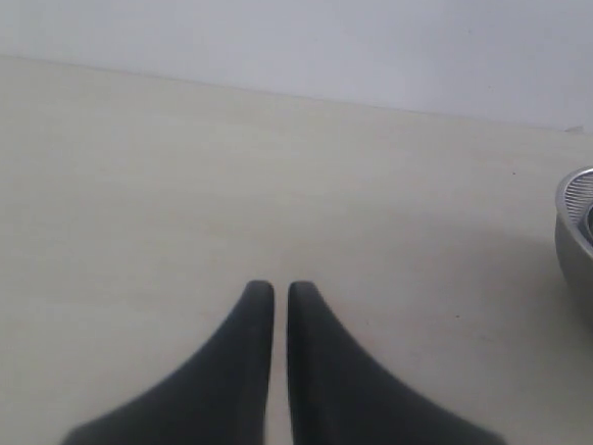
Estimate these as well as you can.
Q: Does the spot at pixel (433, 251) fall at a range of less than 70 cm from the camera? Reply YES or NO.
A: YES
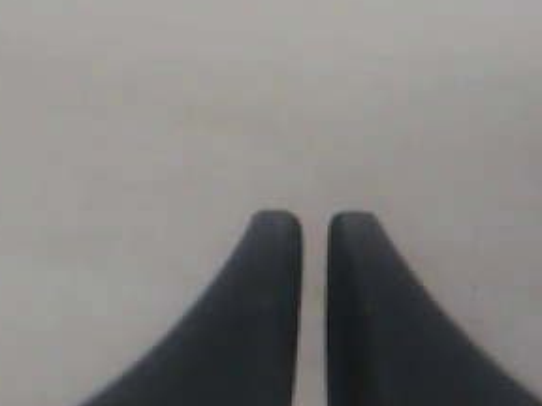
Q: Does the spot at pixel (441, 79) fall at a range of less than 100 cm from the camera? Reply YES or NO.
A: YES
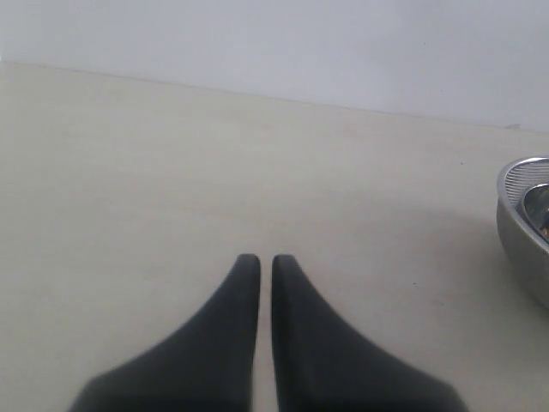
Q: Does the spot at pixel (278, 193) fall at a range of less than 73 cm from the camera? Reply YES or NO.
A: YES
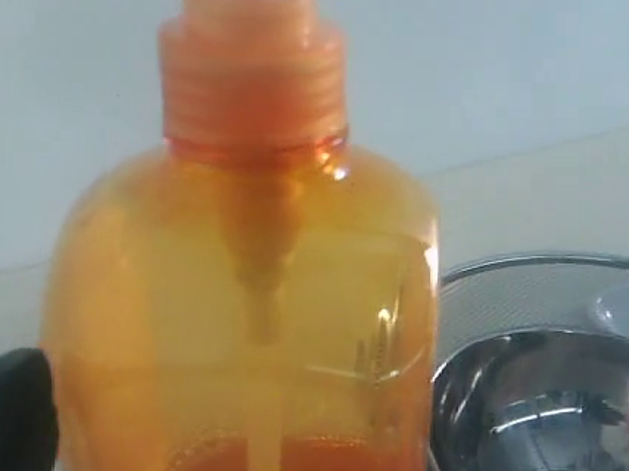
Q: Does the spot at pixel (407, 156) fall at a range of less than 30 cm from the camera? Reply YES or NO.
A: NO
